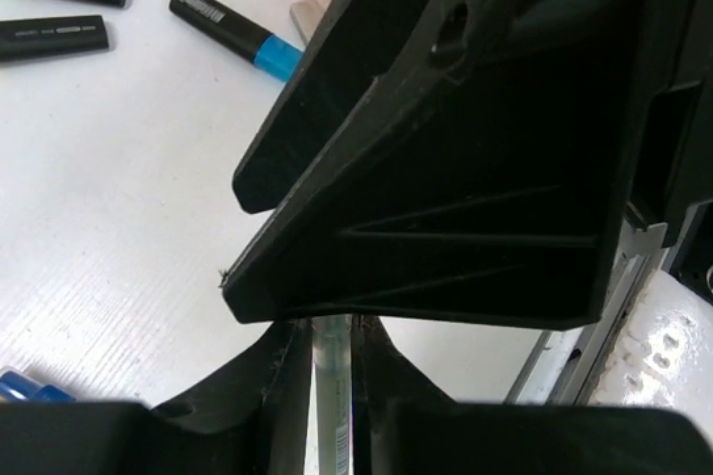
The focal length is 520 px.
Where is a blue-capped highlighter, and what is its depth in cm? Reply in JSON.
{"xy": [221, 24], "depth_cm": 35.2}
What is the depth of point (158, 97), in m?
0.35
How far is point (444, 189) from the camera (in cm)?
9.4
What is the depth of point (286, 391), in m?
0.09
